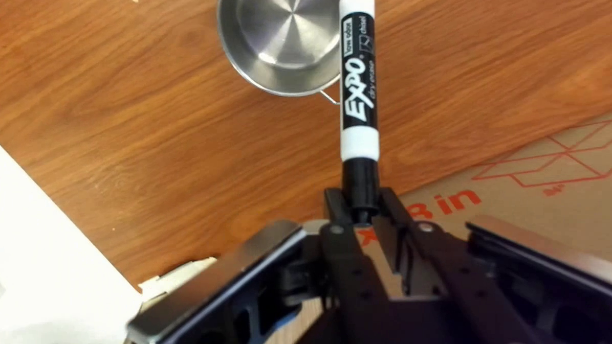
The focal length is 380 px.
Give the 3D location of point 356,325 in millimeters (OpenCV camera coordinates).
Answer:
(10, 31, 76)

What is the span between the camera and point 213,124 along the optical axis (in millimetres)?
350

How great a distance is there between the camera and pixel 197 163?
0.37 m

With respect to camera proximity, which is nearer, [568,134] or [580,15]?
[580,15]

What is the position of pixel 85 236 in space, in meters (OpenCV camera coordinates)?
(-0.241, 0.071, 0.407)

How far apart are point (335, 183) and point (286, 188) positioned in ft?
0.16

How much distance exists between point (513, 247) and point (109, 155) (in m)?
0.36

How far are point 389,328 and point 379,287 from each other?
0.02 m

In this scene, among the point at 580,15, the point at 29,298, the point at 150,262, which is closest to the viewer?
the point at 580,15

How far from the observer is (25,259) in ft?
4.57

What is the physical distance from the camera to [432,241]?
0.12m

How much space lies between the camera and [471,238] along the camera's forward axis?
122 mm

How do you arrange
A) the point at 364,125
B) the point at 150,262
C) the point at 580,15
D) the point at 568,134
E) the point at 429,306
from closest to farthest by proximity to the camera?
the point at 429,306, the point at 364,125, the point at 580,15, the point at 568,134, the point at 150,262

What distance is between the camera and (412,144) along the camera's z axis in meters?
0.36

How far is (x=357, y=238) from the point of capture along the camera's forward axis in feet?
0.40

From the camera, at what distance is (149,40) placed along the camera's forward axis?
313 millimetres

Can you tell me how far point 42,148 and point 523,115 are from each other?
456mm

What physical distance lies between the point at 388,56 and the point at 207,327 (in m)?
0.29

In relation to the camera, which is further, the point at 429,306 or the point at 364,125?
the point at 364,125

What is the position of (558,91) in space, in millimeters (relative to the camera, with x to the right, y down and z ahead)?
(227, -72, 342)

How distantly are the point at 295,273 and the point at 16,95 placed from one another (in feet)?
1.15

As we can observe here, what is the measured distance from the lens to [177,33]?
1.019 ft

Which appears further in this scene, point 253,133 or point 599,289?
point 253,133
